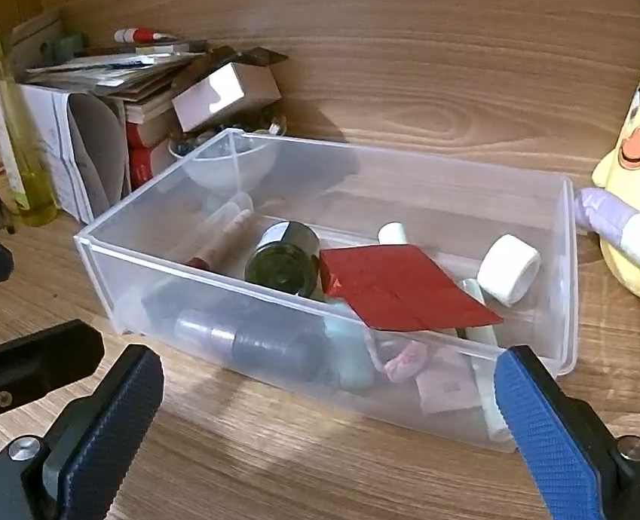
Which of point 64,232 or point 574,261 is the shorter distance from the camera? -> point 574,261
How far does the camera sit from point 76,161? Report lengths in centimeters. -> about 35.4 cm
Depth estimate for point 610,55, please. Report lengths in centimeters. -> about 29.0 cm
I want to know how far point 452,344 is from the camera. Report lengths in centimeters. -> about 16.9 cm
